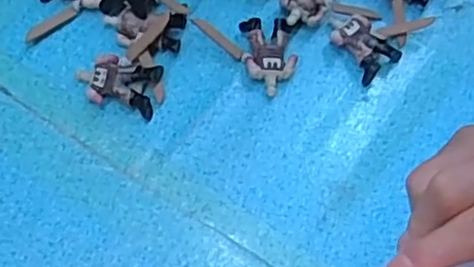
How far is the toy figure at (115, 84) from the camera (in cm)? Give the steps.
Opposite edges: (77, 73), (163, 101)
Physical size ≈ 6.4 cm
Apparent size = √((163 − 77)² + (101 − 73)²) = 90 px
Focal length ≈ 630 px
Distance = focal length × physical size ÷ apparent size = 630 × 6.4 ÷ 90 = 44.8 cm
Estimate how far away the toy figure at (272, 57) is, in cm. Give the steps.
Opposite edges: (250, 18), (273, 97)
Physical size ≈ 6.0 cm
Apparent size = √((273 − 250)² + (97 − 18)²) = 82 px
Distance = focal length × physical size ÷ apparent size = 630 × 6.0 ÷ 82 = 46.1 cm
